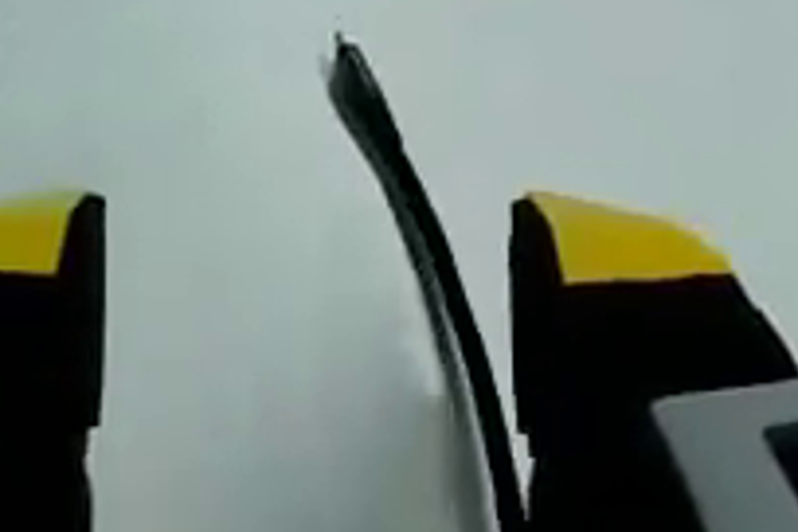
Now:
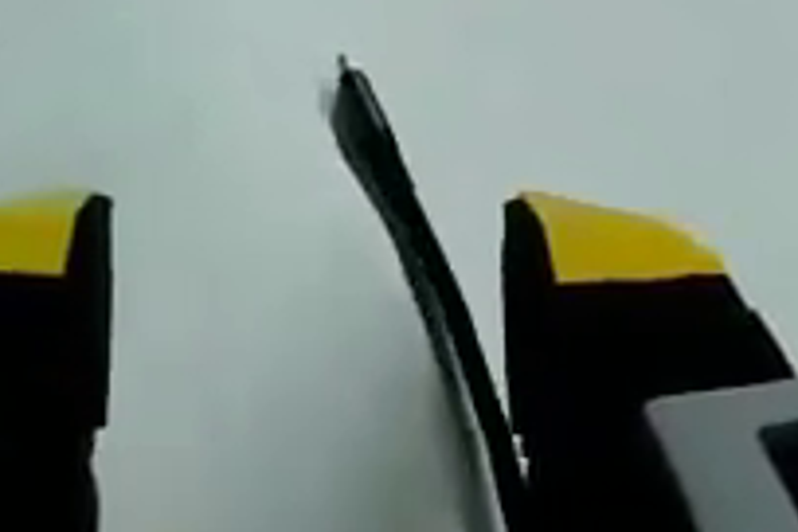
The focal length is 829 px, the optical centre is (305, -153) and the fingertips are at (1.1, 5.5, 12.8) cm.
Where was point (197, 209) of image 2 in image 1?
[204, 205]
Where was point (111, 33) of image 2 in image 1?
[128, 24]
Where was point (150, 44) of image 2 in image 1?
[165, 33]
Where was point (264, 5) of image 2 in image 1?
out of view
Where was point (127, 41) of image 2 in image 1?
[143, 30]
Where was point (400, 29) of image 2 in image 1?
[405, 17]
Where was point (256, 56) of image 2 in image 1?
[266, 50]
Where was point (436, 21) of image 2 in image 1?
[435, 5]
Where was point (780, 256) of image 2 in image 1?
[779, 240]
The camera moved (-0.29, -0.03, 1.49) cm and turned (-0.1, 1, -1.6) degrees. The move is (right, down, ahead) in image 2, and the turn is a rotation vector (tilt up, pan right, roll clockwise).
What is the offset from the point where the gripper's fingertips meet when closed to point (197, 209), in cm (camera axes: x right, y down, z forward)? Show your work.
Match in image 1: (204, 205)
Lens distortion: too large to triangulate
Depth by eye ≈ 15.1 cm
Right of the camera ≈ -2.1 cm
Down from the camera ≈ 7.1 cm
Offset = (right, down, depth) - fingertips = (-2.1, 7.1, 15.1) - (1.1, 5.5, 12.8) = (-3.2, 1.6, 2.3) cm
Between the fingers? no
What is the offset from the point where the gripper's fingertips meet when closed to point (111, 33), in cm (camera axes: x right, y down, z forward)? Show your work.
Match in image 1: (128, 24)
Lens distortion: small
Without the rotation = (128, 24) rotated by (0.1, -1, 1.6) degrees = (108, 18)
Disparity in y = 18 - 33 = -15 px
Pixels from centre = 18 - (-153) = 171 px
Depth = (focal length * move down - pixels from centre * move ahead) / disparity = (829 * (-0.03) - 171 * 1.49) / (-15) = (-24.87 - 254.79) / (-15) = -279.66 / (-15) = 18.6 cm
Right of the camera ≈ -4.5 cm
Down from the camera ≈ 4.4 cm
Offset = (right, down, depth) - fingertips = (-4.5, 4.4, 18.6) - (1.1, 5.5, 12.8) = (-5.6, -1.1, 5.8) cm
Between the fingers? no
